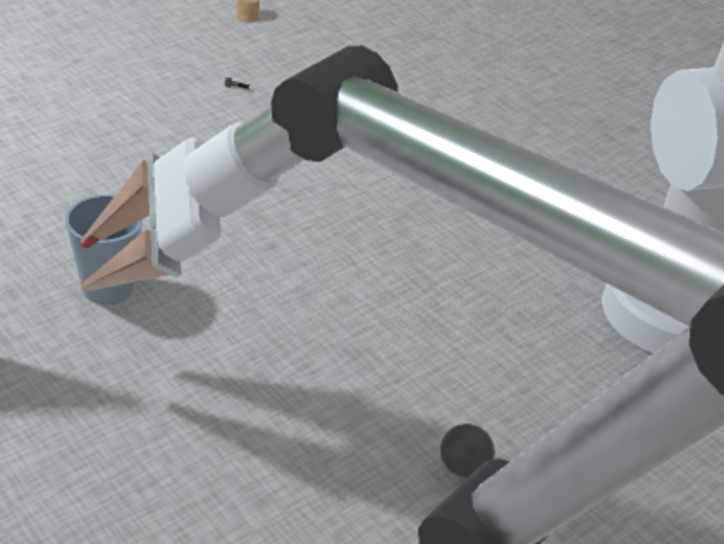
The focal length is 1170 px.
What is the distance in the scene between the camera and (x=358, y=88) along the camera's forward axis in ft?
2.383

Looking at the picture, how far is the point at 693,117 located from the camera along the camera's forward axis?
90.2 centimetres

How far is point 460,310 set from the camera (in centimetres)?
103.5

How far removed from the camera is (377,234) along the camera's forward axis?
110.5 cm

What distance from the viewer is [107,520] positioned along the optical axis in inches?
32.37

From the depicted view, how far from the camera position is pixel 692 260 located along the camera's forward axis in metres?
0.532

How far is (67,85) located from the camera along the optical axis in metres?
1.255

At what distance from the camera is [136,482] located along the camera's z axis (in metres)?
0.851
